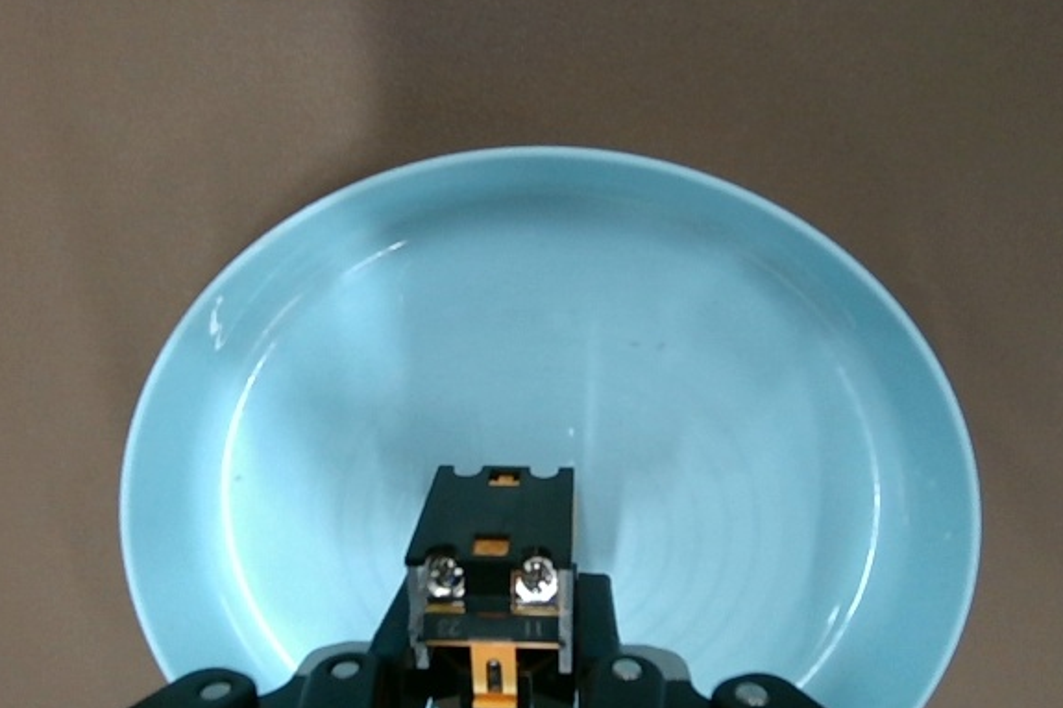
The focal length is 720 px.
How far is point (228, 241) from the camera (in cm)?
15.2
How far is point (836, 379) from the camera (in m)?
0.15
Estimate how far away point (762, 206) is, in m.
0.13
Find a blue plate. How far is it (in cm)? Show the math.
Location: (623, 318)
Edges: (145, 393), (974, 470)
Size in the image = sqrt((974 - 145)**2 + (470 - 393)**2) = 833 px
Real size ~ 16.7 cm
Distance from the camera = focal length * real size / size in the image = 720 * 16.7 / 833 = 14.4 cm
